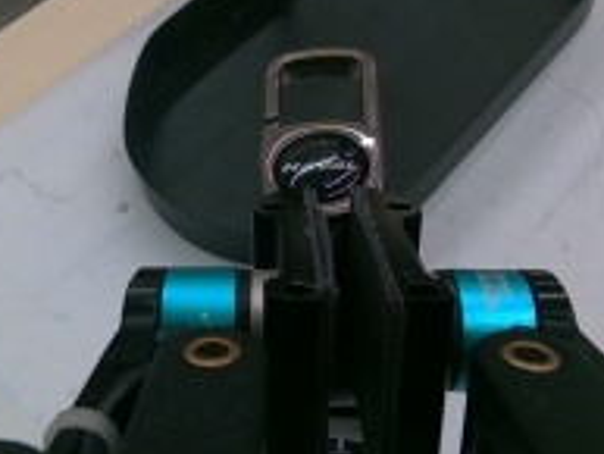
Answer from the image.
Question: State how much farther from the camera the point at <35, 176> is than the point at <305, 267>. Answer in cm. Digits only.
Answer: 24.1

Question: how far away is the point at <496, 377> from the camera in this shot
Answer in cm. Digits only.
Answer: 7.1

Question: What depth does the camera see the point at <4, 349> at? Answer in cm. Digits only.
Answer: 28.4

Question: Camera distance of the point at <208, 117>? Answer in cm. Digits only.
Answer: 34.2

Question: From where this photo was taken, how far away is the point at <480, 192>? Answer in cm. Digits only.
Answer: 31.4

Question: Depth reading at the point at <580, 176>? Answer in cm. Digits only.
Answer: 31.6

Question: Give the 3D distance separating the point at <305, 267> and the point at <35, 176>. Answer in cm. Digits only.
Answer: 27.7

